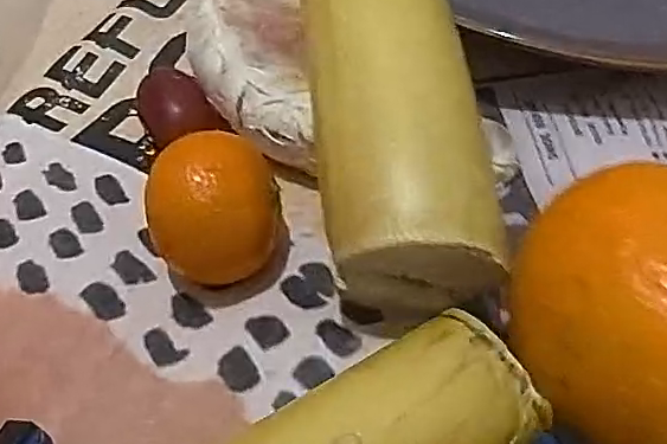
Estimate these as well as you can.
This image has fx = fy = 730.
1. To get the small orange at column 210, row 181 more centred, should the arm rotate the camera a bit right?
No.
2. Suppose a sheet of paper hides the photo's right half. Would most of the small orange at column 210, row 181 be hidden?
No.
